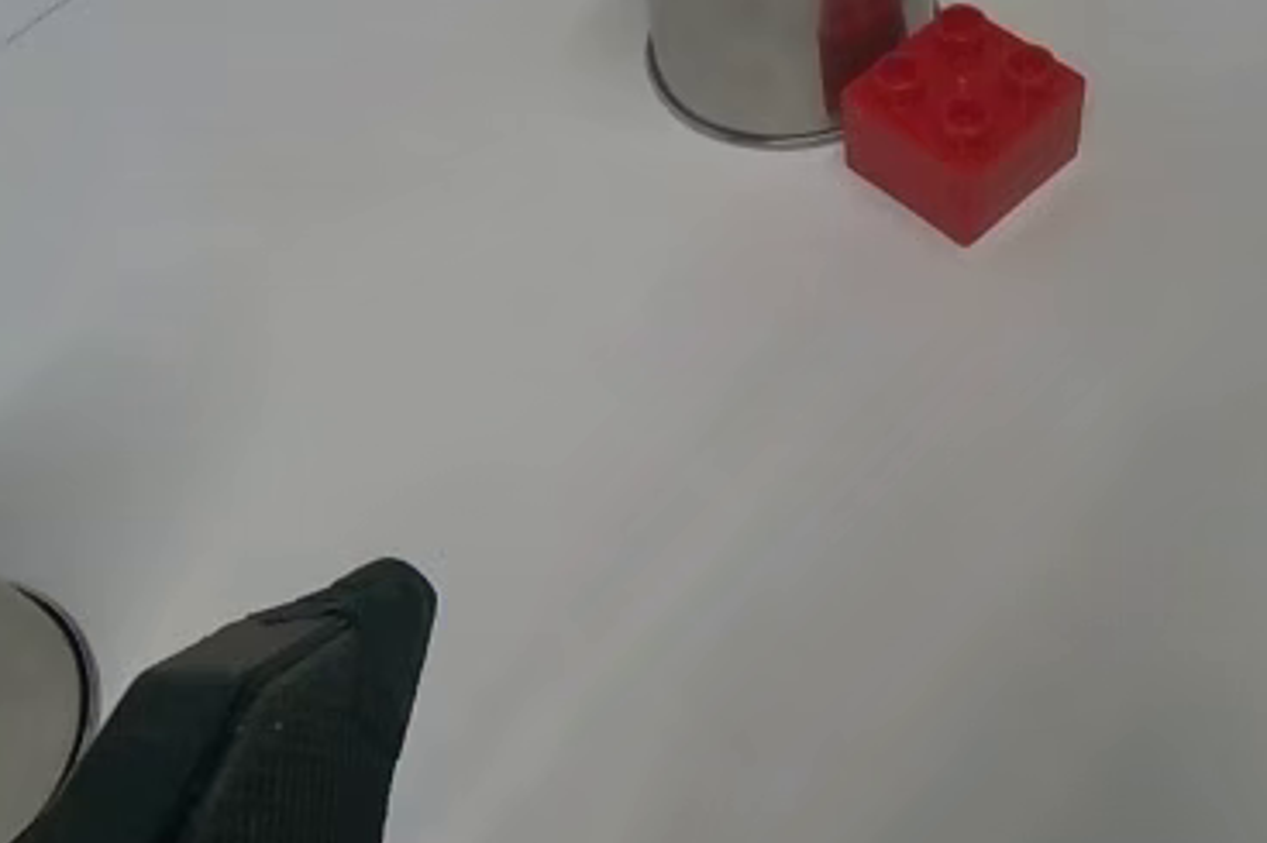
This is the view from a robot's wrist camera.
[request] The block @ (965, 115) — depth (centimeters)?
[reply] about 23.9 cm
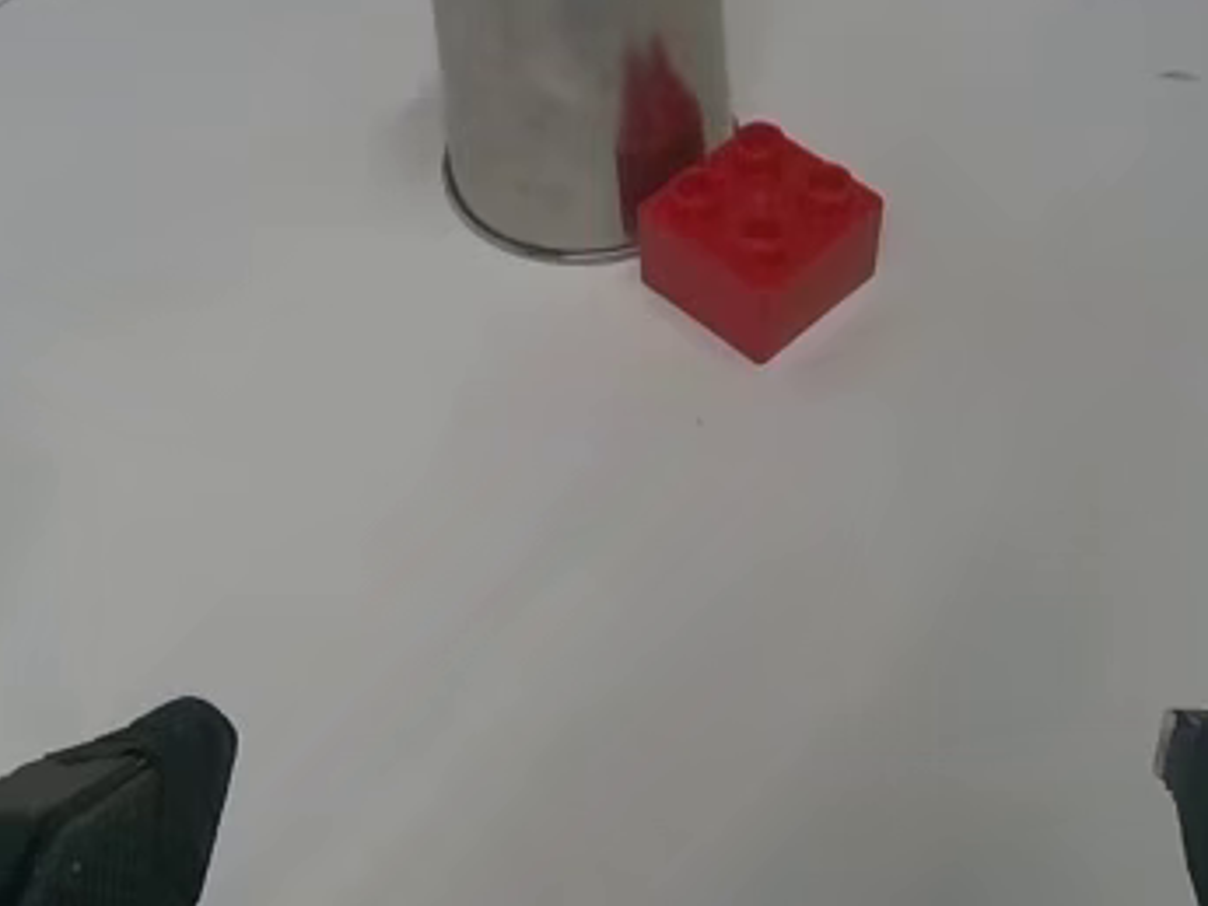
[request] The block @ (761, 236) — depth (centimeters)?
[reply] about 24.0 cm
